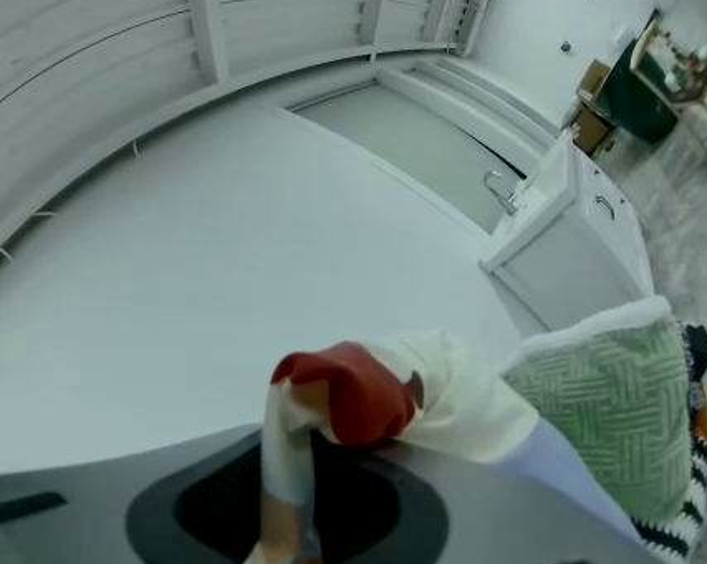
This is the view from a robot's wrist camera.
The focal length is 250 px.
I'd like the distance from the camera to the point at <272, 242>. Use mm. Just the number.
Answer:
879
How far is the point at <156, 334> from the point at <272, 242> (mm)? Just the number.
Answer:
519
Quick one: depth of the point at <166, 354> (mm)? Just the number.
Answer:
605
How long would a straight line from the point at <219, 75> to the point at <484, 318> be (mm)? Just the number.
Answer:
1855
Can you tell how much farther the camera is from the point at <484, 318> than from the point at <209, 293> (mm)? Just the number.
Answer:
167
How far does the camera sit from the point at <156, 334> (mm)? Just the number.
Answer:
623
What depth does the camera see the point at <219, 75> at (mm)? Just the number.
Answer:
1129
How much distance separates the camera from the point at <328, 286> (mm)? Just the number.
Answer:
835
